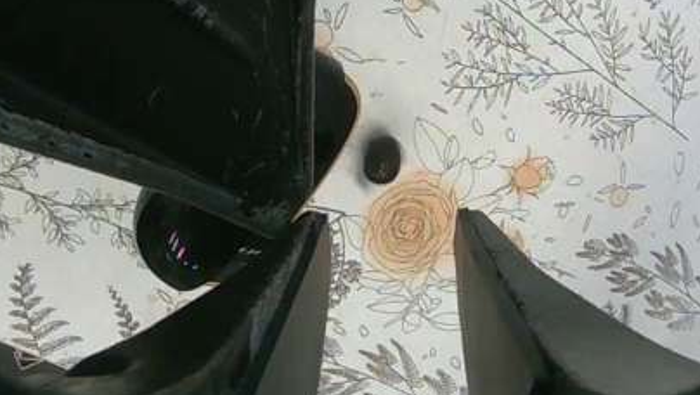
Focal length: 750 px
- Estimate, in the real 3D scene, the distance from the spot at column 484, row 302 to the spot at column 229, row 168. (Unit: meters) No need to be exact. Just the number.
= 0.04
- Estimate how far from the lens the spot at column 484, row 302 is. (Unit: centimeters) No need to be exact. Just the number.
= 11
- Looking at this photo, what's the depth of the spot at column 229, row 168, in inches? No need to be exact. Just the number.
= 5
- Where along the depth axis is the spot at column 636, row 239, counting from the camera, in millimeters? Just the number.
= 336
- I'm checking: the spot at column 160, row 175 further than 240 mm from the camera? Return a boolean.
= false
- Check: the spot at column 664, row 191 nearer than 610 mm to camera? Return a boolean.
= true
